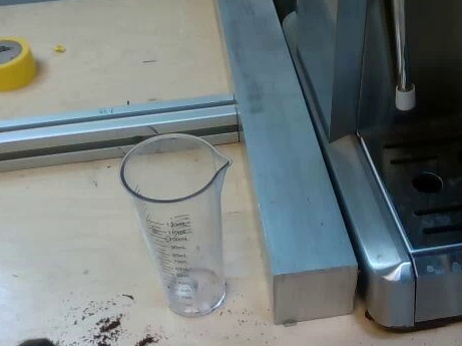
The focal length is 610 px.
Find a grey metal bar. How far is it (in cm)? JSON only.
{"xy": [284, 157], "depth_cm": 41.8}
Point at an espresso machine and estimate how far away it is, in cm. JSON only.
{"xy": [459, 178], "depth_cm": 39.3}
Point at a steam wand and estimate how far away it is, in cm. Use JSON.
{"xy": [401, 47], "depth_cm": 37.4}
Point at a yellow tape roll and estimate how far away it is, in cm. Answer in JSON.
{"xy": [3, 64], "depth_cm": 54.8}
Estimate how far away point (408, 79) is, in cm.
39.3
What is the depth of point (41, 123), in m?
0.497
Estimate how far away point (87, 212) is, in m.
0.458
